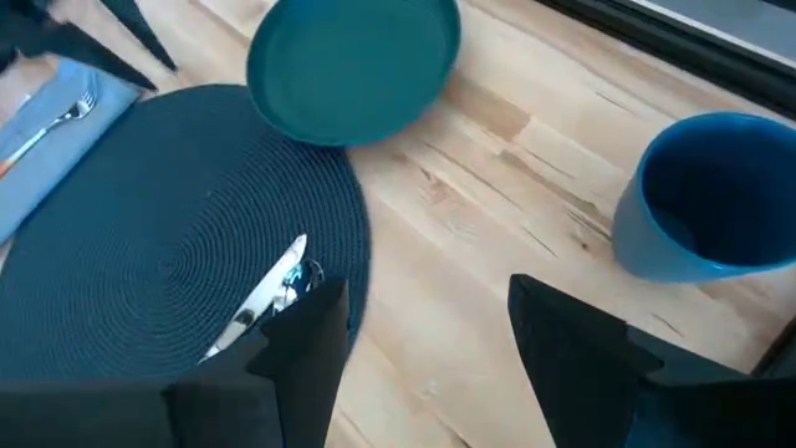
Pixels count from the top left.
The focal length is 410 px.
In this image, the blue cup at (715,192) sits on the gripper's right.
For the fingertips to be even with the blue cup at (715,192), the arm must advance 143 mm.
